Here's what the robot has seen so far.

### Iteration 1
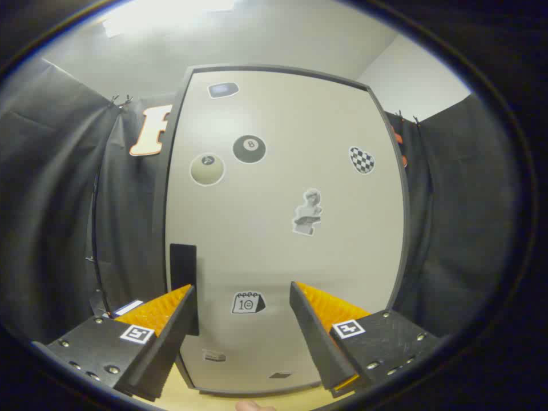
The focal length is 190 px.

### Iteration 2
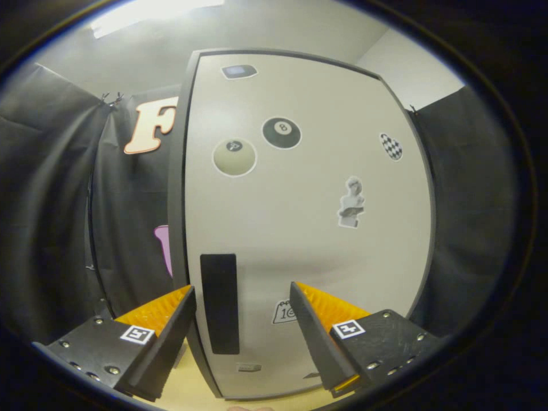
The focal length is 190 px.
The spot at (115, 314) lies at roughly 33.6 cm from the camera.
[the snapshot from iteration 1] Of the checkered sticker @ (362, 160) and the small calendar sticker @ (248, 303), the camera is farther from the checkered sticker.
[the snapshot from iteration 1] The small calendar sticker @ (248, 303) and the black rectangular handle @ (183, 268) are 7.8 cm apart.
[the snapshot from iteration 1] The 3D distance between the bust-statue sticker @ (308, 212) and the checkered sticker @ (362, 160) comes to 10.5 cm.
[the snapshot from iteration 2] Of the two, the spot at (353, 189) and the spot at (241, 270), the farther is the spot at (353, 189).
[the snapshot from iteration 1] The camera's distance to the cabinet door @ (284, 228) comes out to 18.2 cm.
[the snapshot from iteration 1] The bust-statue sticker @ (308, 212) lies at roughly 18.8 cm from the camera.
